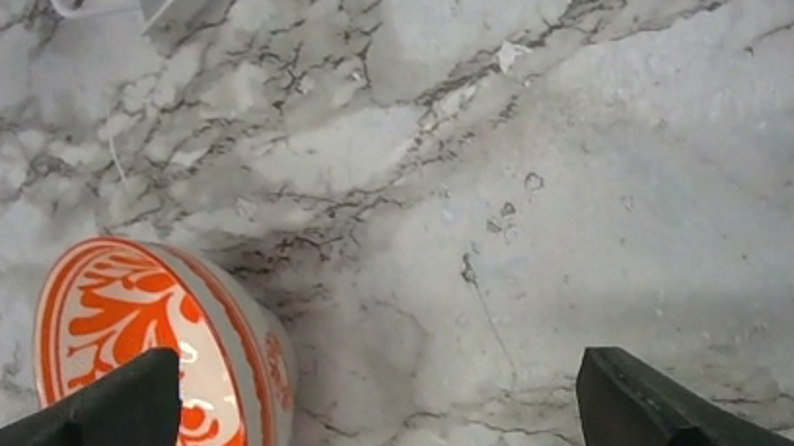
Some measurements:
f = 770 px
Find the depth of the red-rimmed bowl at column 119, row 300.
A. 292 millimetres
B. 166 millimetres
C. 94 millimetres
A
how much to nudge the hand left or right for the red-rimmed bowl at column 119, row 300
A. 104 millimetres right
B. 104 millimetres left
B
